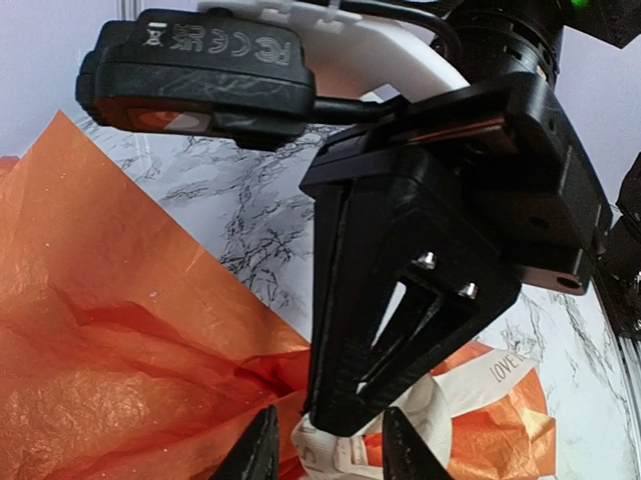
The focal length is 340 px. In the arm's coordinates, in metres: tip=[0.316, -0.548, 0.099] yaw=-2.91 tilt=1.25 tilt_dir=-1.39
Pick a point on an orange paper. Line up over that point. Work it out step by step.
Orange paper: pixel (141, 357)
Going straight down, the gripper lands at: (329, 423)
Offset right in the image ≈ -0.089 m
Offset up in the image ≈ 0.040 m
Image right, in the arm's axes = (cos(yaw), sin(yaw)) = (cos(-2.91), sin(-2.91)) = (-0.973, -0.230)
Image up, in the arm's axes = (-sin(yaw), cos(yaw)) = (0.230, -0.973)
Move = offset right × image right + offset up × image up = -0.089 × (-0.973, -0.230) + 0.040 × (0.230, -0.973) = (0.096, -0.018) m
New position = tip + move = (0.316, -0.548) + (0.096, -0.018) = (0.412, -0.566) m
Distance to move = √(0.096² + (-0.018)²) = 0.098 m
Already lined up (within 0.02 m)? 0.098 ≥ 0.02, so no
